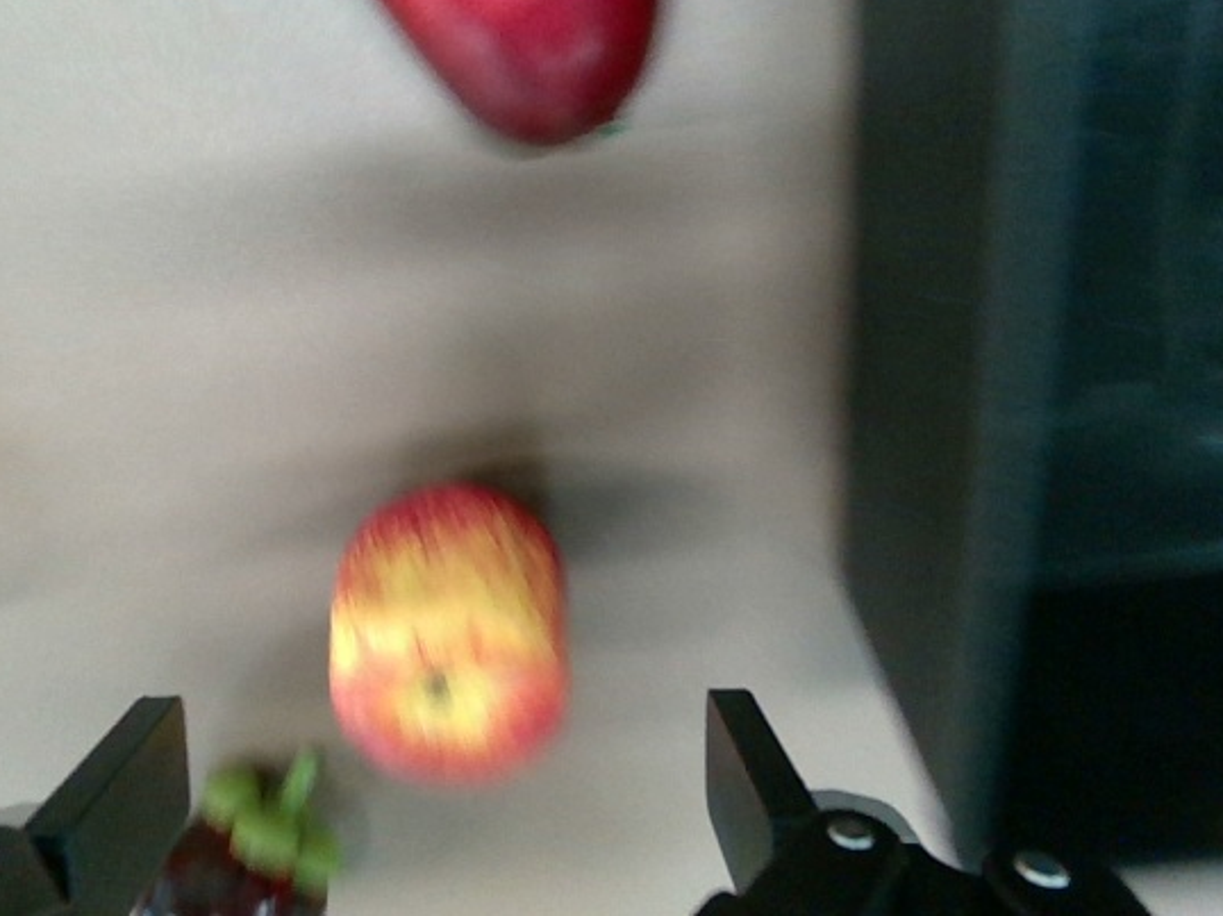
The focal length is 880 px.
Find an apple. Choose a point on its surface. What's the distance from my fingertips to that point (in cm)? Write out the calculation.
Where the fingertips would meet: pixel (451, 713), depth ≈ 16.4 cm
Apple: pixel (446, 626), depth ≈ 21.6 cm
Forward = object depth − fingertip depth = 21.6 − 16.4 = 5.2 cm
Right of the fingertips ≈ -0.4 cm
Down from the fingertips ≈ -0.2 cm
Total distance = √(forward² + right² + down²) = √(5.2² + (-0.4)² + (-0.2)²) = 5.2 cm
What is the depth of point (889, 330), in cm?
21.1
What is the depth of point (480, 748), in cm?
22.8
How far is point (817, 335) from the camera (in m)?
0.256
